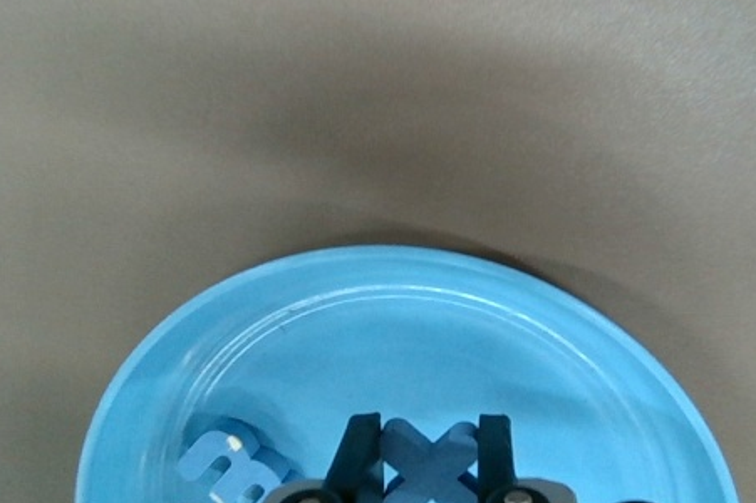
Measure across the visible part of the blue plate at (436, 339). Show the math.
Physical size ≈ 16.5 cm
Opposite edges: (101, 402), (691, 402)
Size in pixels = 691 - 101 = 590 px
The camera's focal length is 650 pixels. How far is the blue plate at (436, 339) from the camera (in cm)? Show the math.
Depth = focal length · physical size / size in pixels = 650 · 16.5 / 590 = 18.2 cm
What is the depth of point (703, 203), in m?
0.182
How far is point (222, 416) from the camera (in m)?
0.205
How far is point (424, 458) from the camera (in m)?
0.145
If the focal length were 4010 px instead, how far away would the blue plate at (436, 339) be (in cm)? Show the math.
Depth = focal length · physical size / size in pixels = 4010 · 16.5 / 590 = 112.1 cm
